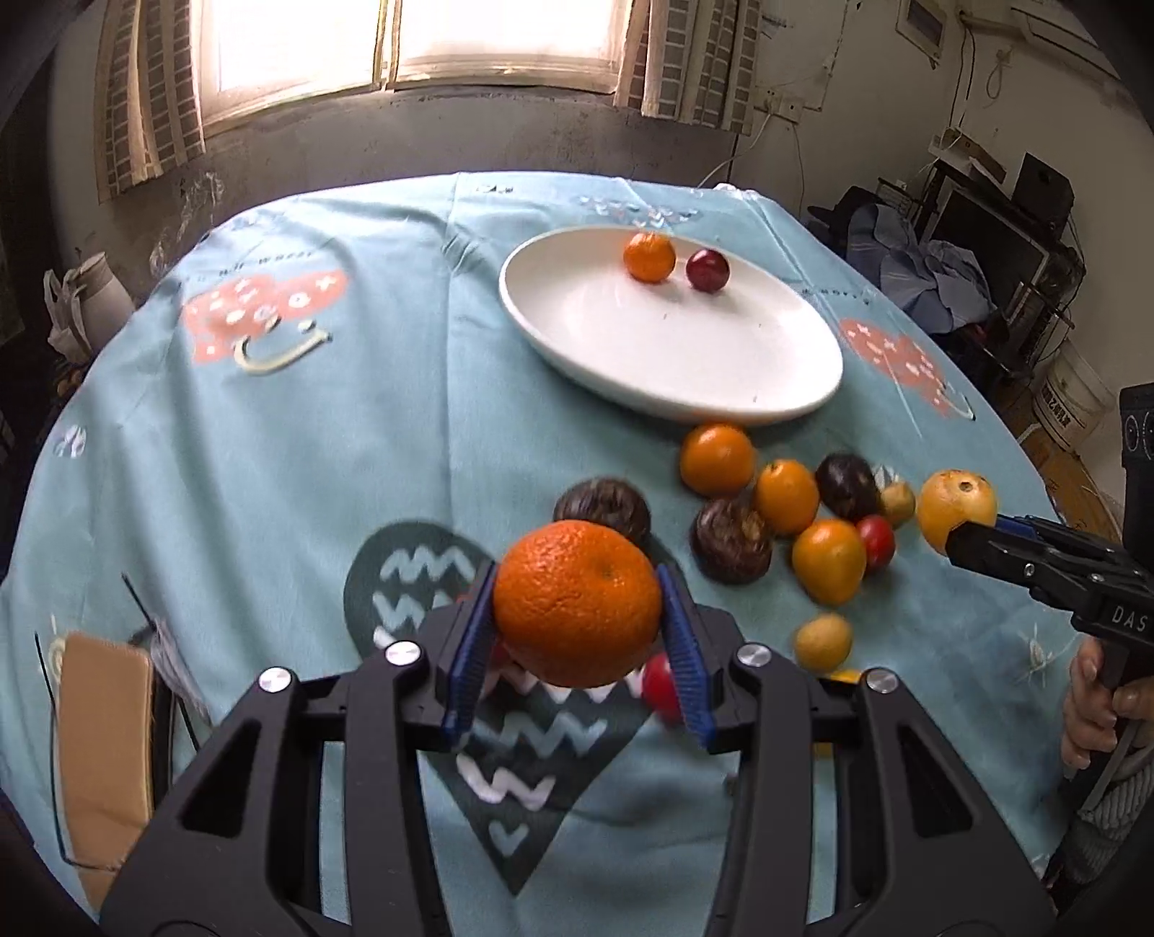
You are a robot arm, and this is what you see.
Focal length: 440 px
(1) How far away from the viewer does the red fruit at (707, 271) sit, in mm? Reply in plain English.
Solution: From the lens, the red fruit at (707, 271) is about 346 mm away.
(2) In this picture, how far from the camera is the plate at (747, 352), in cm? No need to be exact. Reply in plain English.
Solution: The distance between the lens and the plate at (747, 352) is 31 cm.
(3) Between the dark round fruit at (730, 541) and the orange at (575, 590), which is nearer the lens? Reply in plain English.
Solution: Checking the orange at (575, 590) against the dark round fruit at (730, 541), the one with less depth is the orange.
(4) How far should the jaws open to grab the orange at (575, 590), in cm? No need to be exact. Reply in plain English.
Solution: Width-wise, the orange at (575, 590) comes in at 4 cm.
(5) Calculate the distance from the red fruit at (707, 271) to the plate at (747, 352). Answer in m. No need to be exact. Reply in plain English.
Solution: A straight line from the red fruit at (707, 271) to the plate at (747, 352) would be 0.09 m long.
